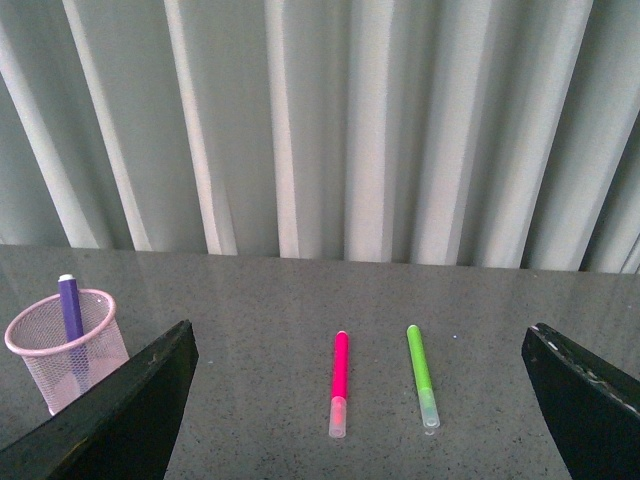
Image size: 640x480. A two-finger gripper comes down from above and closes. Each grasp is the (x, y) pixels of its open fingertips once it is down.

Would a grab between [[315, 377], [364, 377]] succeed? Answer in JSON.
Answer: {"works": true}

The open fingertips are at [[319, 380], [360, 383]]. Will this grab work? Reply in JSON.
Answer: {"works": true}

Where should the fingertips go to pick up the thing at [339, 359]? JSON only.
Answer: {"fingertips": [[323, 371], [357, 373]]}

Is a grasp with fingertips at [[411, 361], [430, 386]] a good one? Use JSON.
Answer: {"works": false, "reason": "too_narrow"}

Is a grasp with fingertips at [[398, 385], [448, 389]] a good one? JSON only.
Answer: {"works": true}

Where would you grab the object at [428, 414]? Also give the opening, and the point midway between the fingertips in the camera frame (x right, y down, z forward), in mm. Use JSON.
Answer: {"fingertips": [[402, 372], [439, 373]], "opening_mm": 40, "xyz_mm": [110, 141, 436]}

